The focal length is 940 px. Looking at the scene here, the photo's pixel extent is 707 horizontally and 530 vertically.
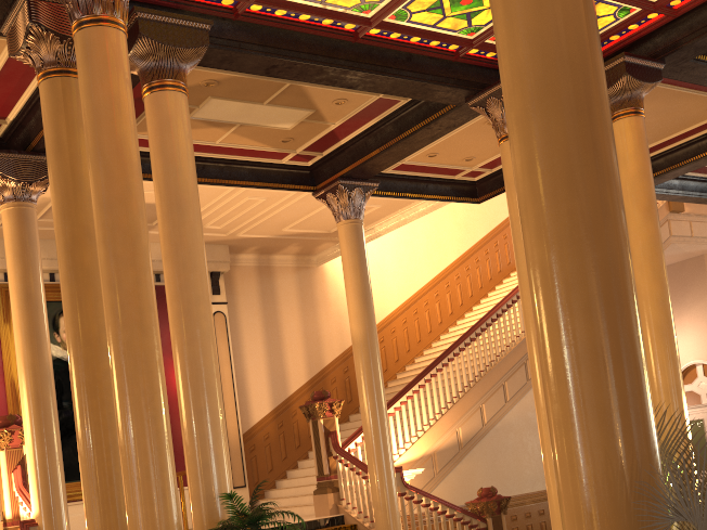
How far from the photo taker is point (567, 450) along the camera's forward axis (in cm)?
298

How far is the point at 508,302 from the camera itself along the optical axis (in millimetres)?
15757

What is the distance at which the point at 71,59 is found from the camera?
7.48m

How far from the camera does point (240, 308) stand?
1732 cm

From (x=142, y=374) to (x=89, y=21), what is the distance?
2431 mm

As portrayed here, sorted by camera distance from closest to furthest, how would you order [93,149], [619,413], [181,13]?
[619,413] < [93,149] < [181,13]

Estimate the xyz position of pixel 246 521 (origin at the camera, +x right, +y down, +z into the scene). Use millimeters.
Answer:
(-730, 1810, 6519)

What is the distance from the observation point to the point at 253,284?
17604mm

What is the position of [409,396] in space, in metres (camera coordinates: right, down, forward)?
(0.88, 1.98, 14.13)

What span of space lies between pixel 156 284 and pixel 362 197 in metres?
5.03

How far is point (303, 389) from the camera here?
17589mm

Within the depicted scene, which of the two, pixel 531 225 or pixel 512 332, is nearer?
pixel 531 225

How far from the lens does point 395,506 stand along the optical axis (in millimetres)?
11904

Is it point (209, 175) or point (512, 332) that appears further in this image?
point (512, 332)

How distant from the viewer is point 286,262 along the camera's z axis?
18113 mm

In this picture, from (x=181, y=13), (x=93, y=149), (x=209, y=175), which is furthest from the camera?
(x=209, y=175)

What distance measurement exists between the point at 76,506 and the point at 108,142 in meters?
9.53

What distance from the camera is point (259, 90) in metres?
10.3

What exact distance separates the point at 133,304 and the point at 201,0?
10.4 feet

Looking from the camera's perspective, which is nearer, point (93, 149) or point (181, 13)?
point (93, 149)

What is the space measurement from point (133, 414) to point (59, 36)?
2979 mm

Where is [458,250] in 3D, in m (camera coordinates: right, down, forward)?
(2.28, -0.29, 20.65)

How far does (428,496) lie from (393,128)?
480 cm
